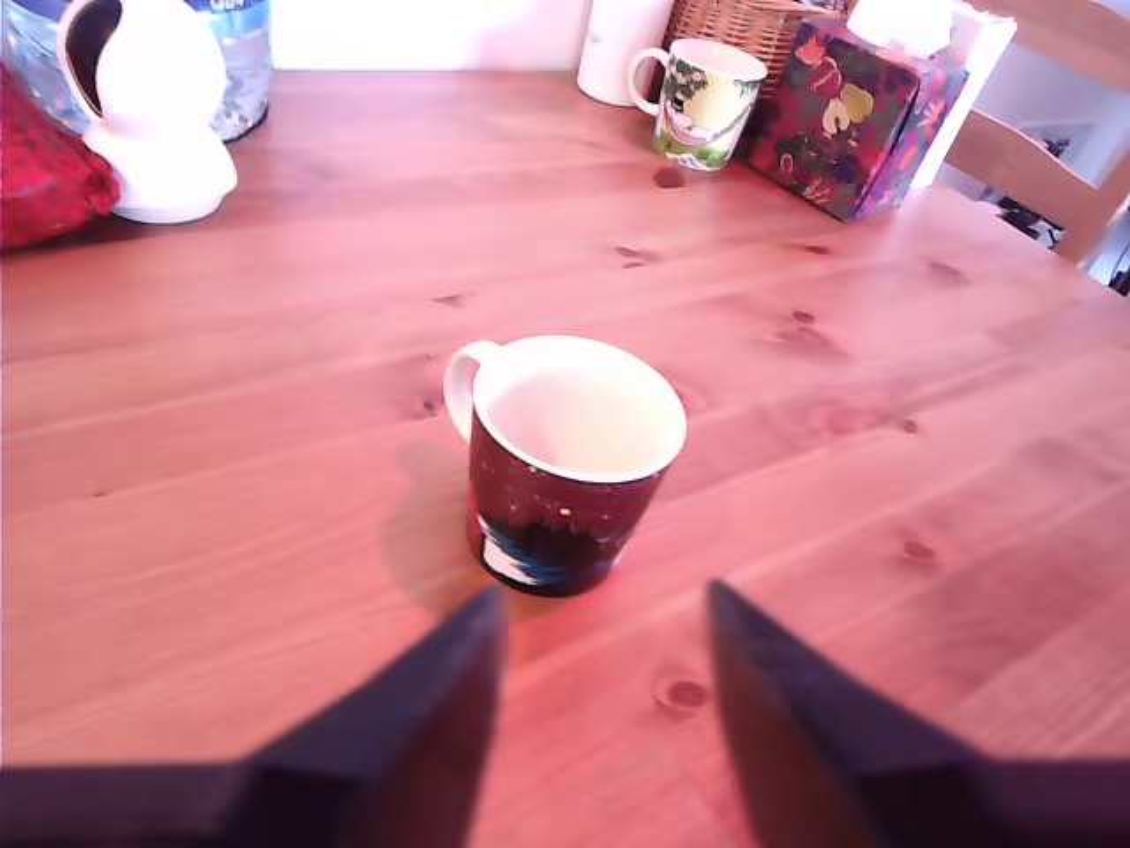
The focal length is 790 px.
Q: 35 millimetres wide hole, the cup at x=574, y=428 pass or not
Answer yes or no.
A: No
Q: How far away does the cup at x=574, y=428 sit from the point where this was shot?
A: 344 millimetres
